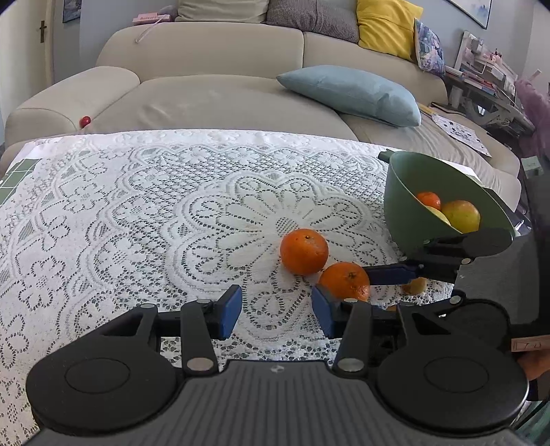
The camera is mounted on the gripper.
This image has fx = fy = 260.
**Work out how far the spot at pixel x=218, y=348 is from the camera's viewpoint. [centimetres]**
That's 17.2 centimetres.

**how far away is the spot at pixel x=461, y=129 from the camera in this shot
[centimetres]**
91.3 centimetres or so.

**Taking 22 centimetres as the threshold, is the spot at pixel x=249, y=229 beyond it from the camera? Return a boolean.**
True

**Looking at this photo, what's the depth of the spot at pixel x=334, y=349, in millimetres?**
Looks like 183 millimetres.

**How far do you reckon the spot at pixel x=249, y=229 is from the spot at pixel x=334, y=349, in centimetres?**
Close to 14.9 centimetres.

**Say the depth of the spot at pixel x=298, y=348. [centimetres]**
Somewhere near 18.2 centimetres.

